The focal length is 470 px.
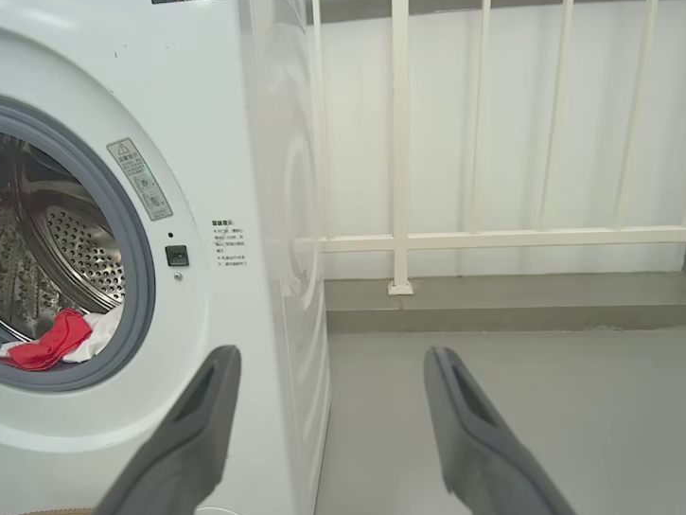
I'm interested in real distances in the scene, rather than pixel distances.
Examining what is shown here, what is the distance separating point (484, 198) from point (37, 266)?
1162 mm

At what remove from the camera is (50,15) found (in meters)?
0.40

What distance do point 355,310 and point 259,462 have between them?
2.721ft

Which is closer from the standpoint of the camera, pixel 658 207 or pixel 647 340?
pixel 647 340

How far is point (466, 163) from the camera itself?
4.623 ft

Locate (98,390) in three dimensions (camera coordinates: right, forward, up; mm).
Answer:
(-299, 532, -160)

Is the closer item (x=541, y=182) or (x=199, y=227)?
(x=199, y=227)

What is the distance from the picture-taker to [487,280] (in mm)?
1501

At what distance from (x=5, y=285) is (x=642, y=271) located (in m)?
1.68

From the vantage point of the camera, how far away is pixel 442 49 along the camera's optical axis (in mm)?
1344

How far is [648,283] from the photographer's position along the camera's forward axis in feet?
4.61

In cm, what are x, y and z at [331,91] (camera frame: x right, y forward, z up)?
(-3.9, 141.9, 47.5)

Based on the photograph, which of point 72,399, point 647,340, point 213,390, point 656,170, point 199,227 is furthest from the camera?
point 656,170

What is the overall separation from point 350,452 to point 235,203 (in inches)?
23.22

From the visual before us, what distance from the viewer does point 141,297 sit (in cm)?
48.9

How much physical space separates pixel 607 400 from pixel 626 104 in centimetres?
81.2

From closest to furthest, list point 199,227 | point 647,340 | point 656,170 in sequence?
point 199,227
point 647,340
point 656,170

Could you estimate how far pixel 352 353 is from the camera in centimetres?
122.9

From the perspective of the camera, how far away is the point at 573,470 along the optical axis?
769 millimetres

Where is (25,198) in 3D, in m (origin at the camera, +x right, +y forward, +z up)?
(-0.595, 0.848, 0.112)

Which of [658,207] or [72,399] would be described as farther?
[658,207]

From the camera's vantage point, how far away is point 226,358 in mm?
99

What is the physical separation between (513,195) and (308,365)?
3.167ft
